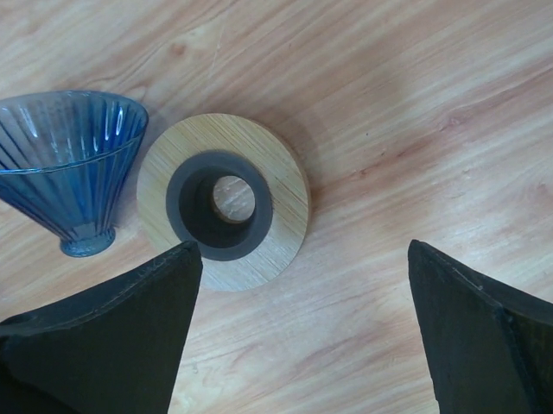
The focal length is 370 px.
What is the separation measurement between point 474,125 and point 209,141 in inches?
5.42

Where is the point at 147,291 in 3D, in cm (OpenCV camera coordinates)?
(-3.5, 2.3, 10.3)

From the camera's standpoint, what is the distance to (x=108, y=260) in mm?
262

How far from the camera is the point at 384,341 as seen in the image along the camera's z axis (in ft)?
0.722

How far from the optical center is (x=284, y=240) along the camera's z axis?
198 millimetres

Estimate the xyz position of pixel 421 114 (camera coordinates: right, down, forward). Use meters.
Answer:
(0.076, -0.049, 0.188)

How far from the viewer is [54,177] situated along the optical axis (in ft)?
0.574

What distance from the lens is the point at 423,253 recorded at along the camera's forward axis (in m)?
0.123

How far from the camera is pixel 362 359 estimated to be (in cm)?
22.7

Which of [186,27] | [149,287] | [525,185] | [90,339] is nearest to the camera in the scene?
[90,339]

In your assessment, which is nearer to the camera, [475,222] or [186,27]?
[475,222]

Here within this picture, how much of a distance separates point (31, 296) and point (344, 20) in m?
0.289

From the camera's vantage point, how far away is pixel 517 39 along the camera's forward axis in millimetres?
170

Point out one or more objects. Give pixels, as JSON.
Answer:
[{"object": "wooden ring", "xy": [283, 207]}]

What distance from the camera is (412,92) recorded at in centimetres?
18.7

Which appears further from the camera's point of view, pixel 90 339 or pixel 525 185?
pixel 525 185

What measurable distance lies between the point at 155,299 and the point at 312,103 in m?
0.137

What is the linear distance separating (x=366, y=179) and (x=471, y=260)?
2.88 inches
